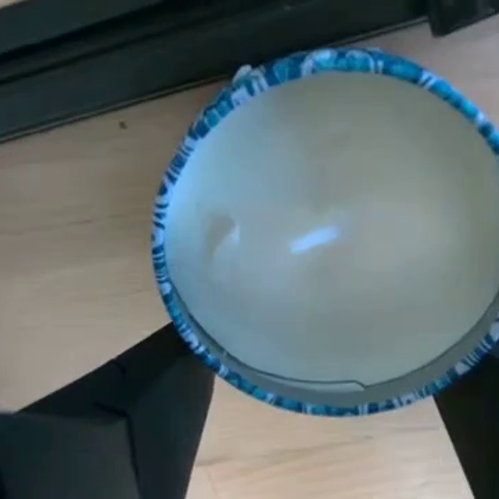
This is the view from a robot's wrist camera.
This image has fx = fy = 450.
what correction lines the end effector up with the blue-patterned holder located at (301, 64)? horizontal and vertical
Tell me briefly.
0.8 centimeters to the left and 5.8 centimeters up should do it.
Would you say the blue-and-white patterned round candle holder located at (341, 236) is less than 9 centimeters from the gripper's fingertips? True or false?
true
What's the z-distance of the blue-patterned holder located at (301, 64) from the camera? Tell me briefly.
6.3 centimeters or so.
